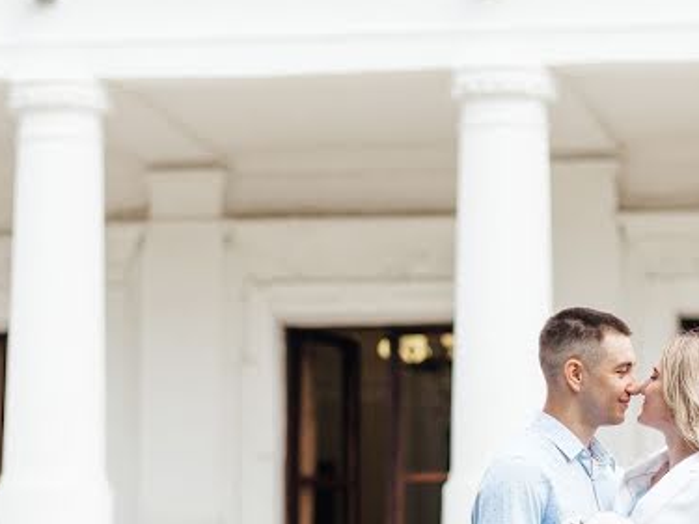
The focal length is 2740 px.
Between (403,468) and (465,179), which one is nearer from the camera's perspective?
(465,179)

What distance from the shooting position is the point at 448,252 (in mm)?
15350

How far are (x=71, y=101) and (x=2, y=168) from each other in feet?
9.73

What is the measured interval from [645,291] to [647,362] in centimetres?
40

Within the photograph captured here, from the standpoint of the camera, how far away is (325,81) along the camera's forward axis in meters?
12.9

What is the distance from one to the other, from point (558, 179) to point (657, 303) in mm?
867

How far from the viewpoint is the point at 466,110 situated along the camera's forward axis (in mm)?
12594

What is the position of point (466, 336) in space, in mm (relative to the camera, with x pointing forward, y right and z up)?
(12373, 529, -336)

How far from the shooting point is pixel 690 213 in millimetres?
15031

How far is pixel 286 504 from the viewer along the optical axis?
15.6 meters

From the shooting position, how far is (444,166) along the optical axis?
15319mm

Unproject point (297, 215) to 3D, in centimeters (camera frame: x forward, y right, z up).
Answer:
(1547, -29, 26)

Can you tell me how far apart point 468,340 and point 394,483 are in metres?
3.57

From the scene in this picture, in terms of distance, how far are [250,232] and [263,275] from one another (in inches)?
10.0

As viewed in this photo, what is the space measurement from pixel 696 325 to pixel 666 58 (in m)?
3.24

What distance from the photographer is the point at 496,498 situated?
6279mm

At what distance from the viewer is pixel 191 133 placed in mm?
14635

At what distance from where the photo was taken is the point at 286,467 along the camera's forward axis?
15.6 metres

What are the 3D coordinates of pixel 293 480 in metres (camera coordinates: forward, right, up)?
(15.75, -0.32, -1.25)

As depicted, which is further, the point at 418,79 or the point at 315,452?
the point at 315,452
